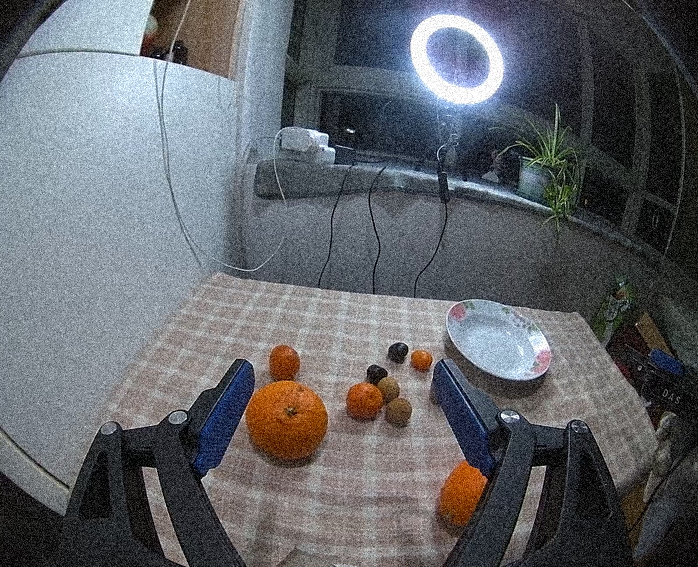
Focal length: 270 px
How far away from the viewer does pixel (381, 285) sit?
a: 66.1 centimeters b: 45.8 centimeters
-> a
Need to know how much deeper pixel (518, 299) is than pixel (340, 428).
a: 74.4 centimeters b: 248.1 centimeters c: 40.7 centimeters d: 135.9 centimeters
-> c
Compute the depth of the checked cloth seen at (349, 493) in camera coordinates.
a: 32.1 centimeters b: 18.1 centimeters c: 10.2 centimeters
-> b
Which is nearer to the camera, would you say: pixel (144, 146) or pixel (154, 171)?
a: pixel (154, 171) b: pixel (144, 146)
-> b
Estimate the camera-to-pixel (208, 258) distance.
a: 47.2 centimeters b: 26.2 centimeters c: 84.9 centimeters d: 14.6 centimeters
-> a
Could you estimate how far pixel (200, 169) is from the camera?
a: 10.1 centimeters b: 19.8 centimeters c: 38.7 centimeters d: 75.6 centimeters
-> c
